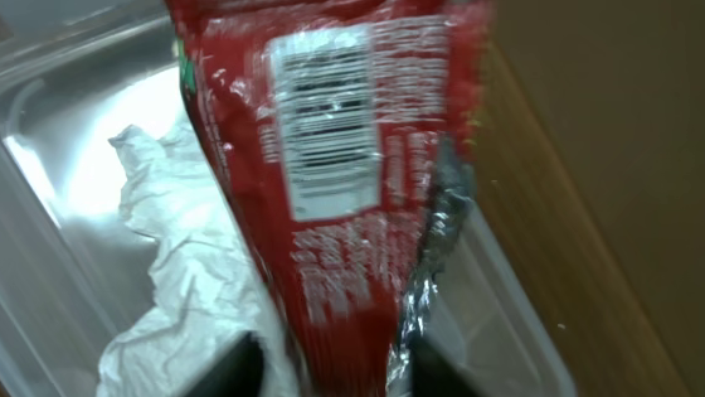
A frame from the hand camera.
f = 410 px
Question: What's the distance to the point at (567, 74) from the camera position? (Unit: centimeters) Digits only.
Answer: 33.1

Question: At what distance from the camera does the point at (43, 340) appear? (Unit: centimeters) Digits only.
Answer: 21.4

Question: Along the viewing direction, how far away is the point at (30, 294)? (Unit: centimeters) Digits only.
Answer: 21.6

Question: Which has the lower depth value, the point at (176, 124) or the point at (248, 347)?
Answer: point at (248, 347)

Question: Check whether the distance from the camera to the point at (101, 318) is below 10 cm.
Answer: No.

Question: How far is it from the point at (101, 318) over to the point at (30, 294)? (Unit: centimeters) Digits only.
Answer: 3.9

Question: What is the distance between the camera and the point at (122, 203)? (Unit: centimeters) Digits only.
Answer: 23.2

